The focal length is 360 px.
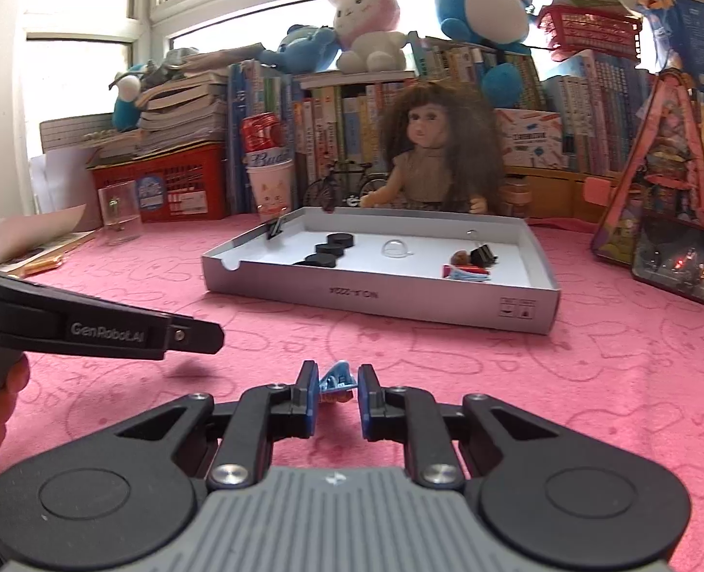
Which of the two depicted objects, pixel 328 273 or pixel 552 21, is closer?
pixel 328 273

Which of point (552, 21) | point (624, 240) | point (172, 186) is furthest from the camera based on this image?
point (172, 186)

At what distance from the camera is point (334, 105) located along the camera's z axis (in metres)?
0.592

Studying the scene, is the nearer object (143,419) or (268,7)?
(143,419)

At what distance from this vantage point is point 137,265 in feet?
1.369

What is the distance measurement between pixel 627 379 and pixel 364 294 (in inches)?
7.92

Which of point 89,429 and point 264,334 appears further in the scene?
point 264,334

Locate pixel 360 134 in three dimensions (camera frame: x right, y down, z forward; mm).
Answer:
(17, -275, 617)

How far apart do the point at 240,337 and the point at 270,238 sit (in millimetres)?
201

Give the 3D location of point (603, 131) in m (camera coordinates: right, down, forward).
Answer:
(0.445, -0.268, 0.479)

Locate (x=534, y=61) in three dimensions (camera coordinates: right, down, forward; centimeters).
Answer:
(33.6, -40.3, 50.1)

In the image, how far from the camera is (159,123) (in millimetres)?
597

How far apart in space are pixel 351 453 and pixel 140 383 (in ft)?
0.468

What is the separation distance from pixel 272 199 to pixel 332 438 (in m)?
0.488

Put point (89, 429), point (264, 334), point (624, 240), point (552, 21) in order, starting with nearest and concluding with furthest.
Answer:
point (89, 429) → point (264, 334) → point (624, 240) → point (552, 21)

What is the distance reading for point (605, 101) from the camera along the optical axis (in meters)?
0.461

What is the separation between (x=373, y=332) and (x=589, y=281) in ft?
0.814

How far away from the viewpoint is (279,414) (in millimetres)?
91

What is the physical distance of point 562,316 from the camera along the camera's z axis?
10.29 inches

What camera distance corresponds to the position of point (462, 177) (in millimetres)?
471

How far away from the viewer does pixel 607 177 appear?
0.507m

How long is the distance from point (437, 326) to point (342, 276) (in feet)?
0.263

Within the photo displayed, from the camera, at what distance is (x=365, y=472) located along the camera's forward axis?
5.7cm
